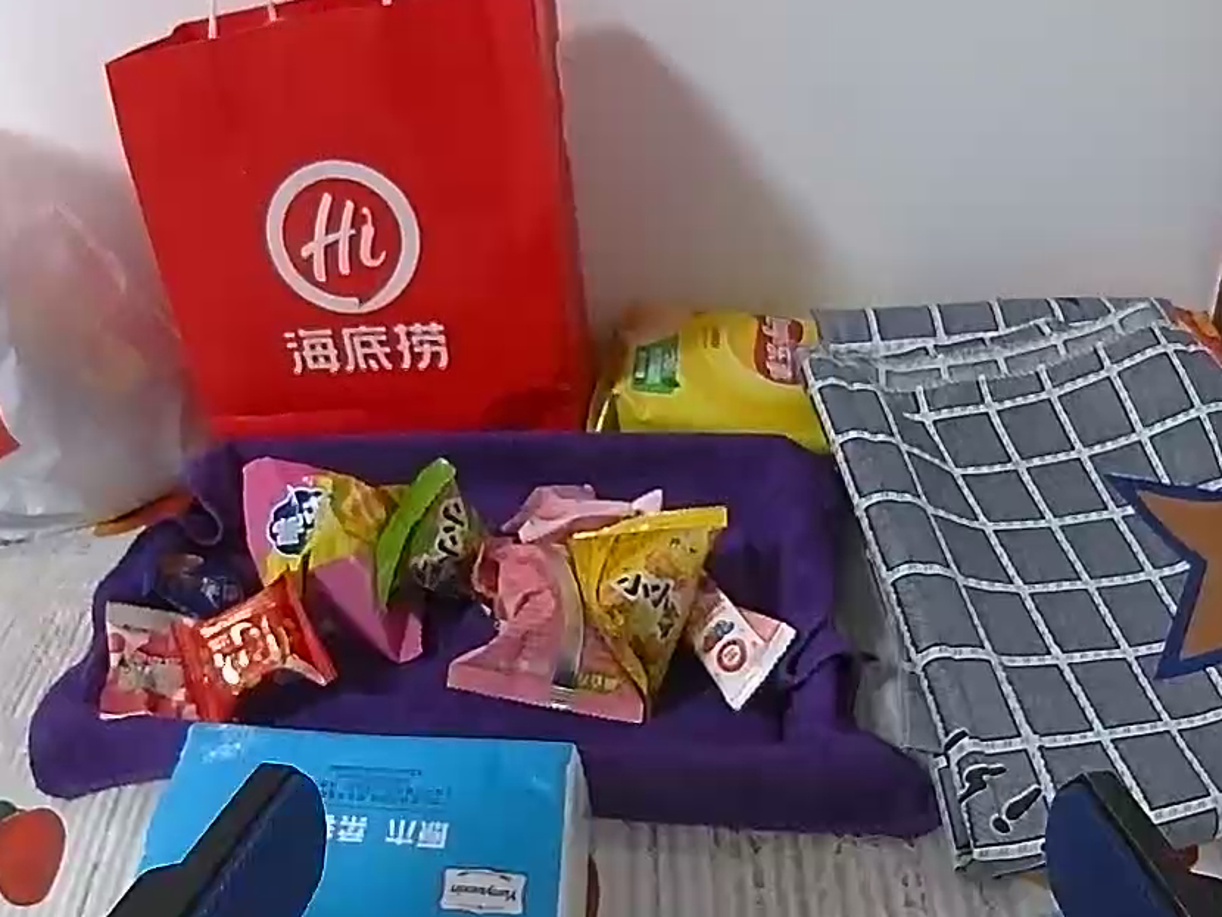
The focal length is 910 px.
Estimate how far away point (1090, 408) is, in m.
0.475
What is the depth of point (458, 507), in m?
0.403
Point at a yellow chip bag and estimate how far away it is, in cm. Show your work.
Pixel: (639, 573)
Endpoints: (572, 559), (692, 607)
Apparent span = √((692 − 572)² + (607 − 559)²) = 129 px
Physical span ≈ 5.5 cm
Depth = focal length × physical span ÷ apparent span = 910 × 5.5 ÷ 129 = 38.8 cm
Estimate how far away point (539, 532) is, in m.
0.417
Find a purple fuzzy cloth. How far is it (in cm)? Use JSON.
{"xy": [786, 758], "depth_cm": 32.6}
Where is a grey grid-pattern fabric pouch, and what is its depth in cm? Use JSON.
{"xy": [1000, 440], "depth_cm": 47.4}
